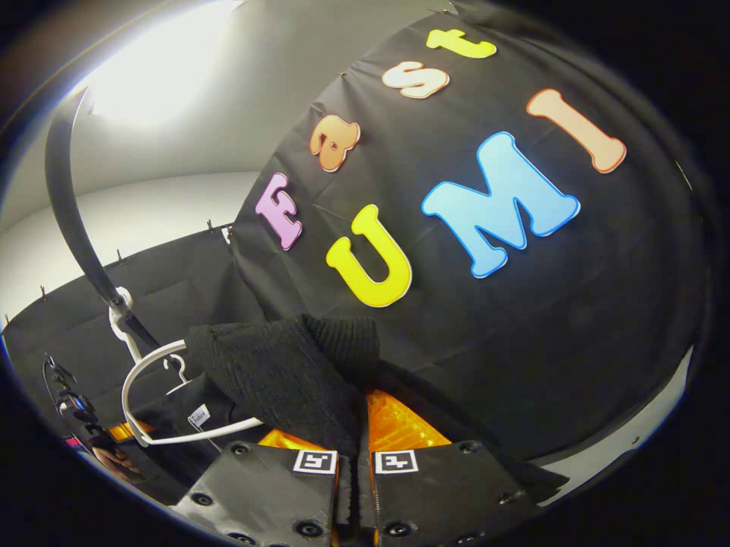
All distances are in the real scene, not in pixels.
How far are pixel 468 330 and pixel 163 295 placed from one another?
1.425 meters

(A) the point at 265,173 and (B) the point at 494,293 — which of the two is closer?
(B) the point at 494,293

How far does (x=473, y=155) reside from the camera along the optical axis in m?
0.544

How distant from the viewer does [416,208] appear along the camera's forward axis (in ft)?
2.241

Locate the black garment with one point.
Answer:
(276, 381)

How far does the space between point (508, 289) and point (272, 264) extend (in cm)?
98.3

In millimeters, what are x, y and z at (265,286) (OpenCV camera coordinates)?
(-481, 67, 1100)

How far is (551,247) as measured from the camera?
0.463m

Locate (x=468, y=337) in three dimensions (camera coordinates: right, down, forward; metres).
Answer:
(0.289, 0.200, 0.613)

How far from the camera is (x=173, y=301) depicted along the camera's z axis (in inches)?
38.89

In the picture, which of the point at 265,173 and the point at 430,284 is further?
the point at 265,173

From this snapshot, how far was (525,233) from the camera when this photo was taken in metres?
0.505

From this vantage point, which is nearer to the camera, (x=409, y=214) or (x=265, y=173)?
(x=409, y=214)

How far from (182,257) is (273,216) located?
653 millimetres

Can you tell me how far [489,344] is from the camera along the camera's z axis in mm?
576

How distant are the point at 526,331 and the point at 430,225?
42.9 centimetres

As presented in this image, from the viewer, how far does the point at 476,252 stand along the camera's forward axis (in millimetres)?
594

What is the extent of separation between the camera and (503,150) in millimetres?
486
